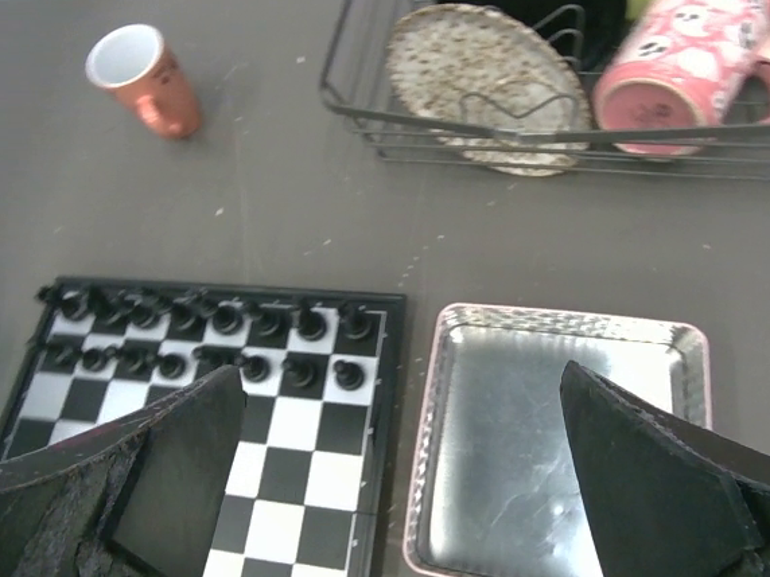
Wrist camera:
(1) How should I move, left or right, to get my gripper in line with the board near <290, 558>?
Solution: left
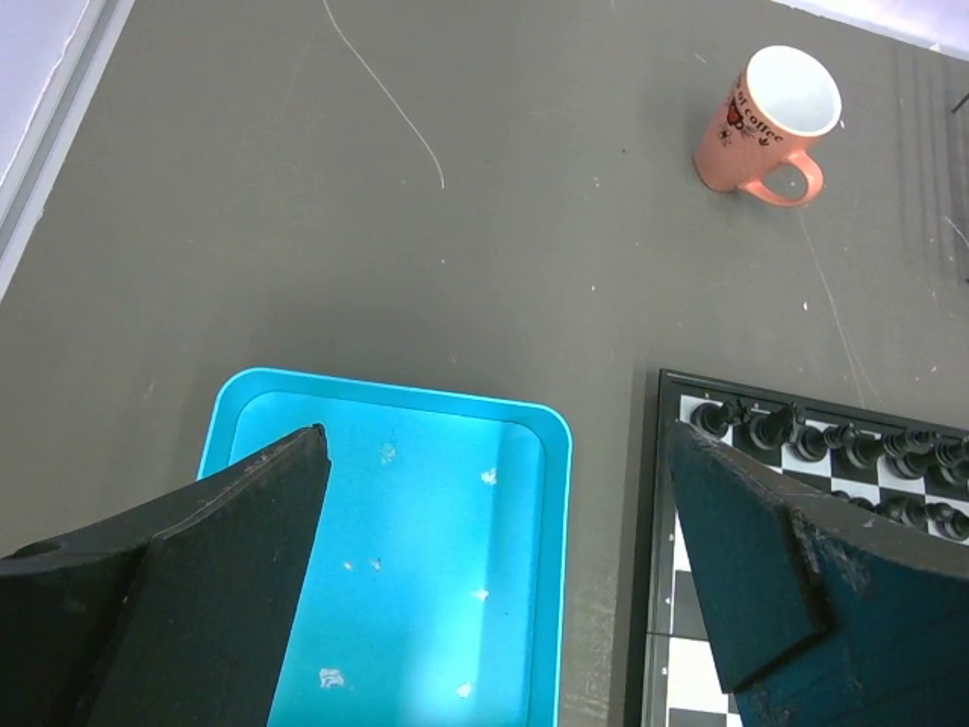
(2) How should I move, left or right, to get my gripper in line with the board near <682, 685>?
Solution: right
